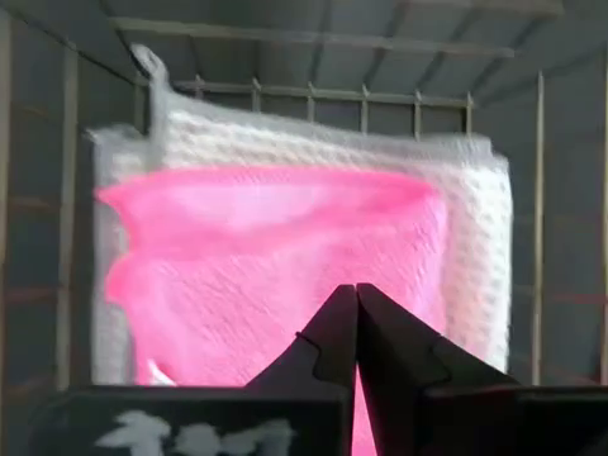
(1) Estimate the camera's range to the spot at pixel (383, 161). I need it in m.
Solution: 0.172 m.
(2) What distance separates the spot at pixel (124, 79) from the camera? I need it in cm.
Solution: 19.2 cm.
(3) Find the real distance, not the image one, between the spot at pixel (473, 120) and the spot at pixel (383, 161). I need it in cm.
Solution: 7.1 cm.
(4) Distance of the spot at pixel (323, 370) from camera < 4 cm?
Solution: Nope.
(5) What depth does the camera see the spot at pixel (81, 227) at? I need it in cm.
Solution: 18.9 cm.
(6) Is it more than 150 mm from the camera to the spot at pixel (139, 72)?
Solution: Yep.
